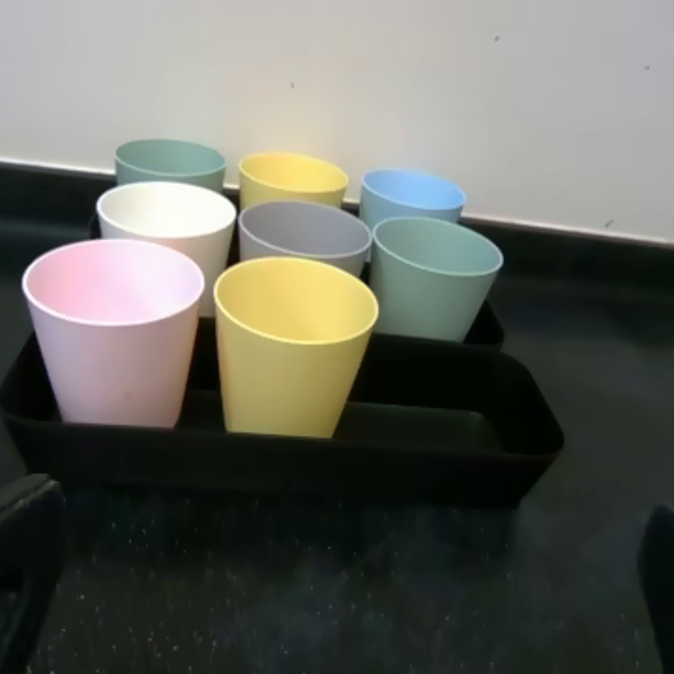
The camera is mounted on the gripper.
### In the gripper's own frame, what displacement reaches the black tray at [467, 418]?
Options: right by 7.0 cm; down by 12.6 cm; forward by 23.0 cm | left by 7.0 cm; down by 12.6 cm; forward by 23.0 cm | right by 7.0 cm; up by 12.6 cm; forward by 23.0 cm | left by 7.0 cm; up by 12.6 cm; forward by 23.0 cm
right by 7.0 cm; down by 12.6 cm; forward by 23.0 cm

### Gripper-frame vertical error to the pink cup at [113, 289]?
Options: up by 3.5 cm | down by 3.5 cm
down by 3.5 cm

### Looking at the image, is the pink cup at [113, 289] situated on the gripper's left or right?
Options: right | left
left

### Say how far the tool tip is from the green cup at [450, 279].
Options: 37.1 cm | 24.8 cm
24.8 cm

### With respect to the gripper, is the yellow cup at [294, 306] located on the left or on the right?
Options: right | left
left

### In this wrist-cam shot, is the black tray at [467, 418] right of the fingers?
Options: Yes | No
Yes

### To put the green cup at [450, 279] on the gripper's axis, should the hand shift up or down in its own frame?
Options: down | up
down

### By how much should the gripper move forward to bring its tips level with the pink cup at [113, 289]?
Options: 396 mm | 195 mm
195 mm

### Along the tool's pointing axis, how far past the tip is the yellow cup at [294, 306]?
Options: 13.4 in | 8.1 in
8.1 in

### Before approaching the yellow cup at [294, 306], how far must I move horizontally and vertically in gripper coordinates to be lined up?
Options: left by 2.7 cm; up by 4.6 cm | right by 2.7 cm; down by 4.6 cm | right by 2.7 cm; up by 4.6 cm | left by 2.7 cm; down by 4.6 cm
left by 2.7 cm; down by 4.6 cm

